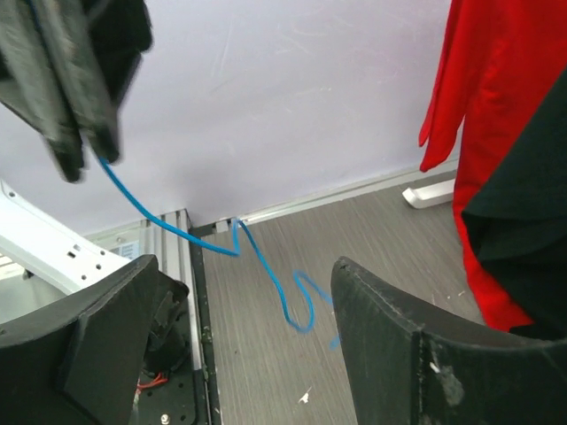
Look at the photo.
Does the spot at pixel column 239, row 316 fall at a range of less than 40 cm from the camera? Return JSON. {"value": false}
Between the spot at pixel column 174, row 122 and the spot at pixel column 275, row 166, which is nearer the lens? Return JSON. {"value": "spot at pixel column 174, row 122"}
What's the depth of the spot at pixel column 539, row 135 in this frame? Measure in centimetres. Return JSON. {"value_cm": 25.4}
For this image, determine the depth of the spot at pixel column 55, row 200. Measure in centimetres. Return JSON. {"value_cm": 65.5}
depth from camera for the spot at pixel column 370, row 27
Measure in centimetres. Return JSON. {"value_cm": 61.0}
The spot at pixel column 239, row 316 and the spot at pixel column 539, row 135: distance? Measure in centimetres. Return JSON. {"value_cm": 40.7}
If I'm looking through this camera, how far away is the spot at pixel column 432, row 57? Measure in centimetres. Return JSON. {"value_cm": 66.9}
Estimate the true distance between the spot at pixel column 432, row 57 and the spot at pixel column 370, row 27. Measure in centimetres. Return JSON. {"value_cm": 13.2}
